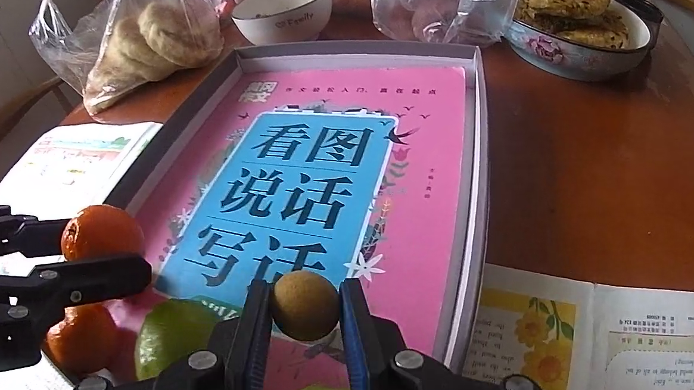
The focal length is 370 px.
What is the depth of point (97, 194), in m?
0.30
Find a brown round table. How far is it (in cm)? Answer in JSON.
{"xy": [609, 185], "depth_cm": 18.3}
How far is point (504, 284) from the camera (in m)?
0.17
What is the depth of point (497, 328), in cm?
15.2
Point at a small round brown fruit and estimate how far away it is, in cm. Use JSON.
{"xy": [304, 304], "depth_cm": 11.0}
